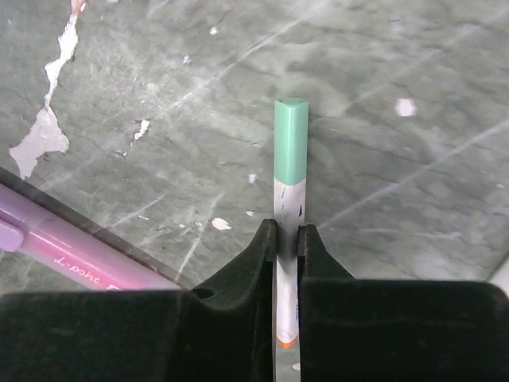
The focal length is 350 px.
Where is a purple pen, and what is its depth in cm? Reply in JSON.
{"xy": [6, 219], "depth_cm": 14.5}
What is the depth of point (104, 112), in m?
0.137
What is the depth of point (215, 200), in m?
0.154
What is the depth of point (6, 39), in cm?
12.5
